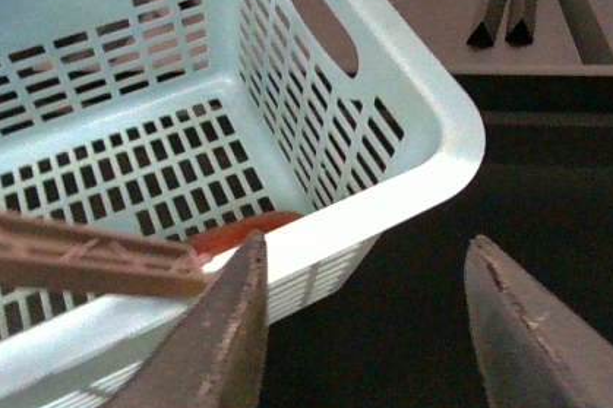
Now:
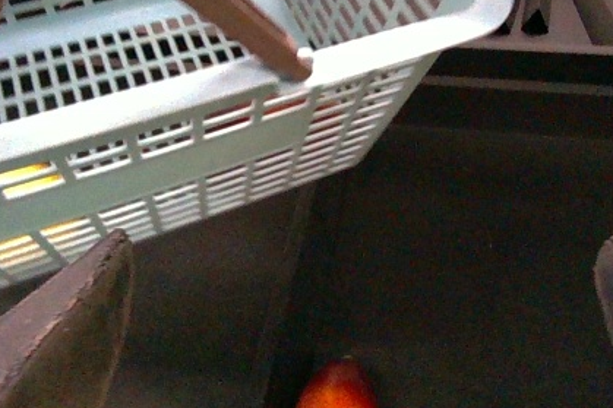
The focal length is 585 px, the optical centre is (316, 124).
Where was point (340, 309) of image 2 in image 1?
[317, 388]
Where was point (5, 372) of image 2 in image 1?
on the gripper
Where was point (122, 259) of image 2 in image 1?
on the gripper
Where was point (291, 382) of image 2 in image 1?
out of view
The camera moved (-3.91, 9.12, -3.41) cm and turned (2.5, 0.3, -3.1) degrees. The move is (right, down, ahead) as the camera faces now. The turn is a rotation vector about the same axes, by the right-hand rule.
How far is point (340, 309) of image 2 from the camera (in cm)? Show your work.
In image 1: (317, 388)
Lens distortion: small
Without the rotation = (317, 388) rotated by (-2.5, -0.3, 3.1) degrees = (299, 419)
Parallax in y = 419 − 309 = 110 px
Pixels from centre = 419 − 124 = 295 px
Depth = (focal length × move down − pixels from centre × move ahead) / parallax = (585 × 9.12 − 295 × (-3.41)) / 110 = (5335.2 − (-1005.95)) / 110 = 6341.15 / 110 = 57.6 cm
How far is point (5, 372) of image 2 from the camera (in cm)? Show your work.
In image 1: it moves with the camera, so can't triangulate
Estimated depth ≈ 6.6 cm
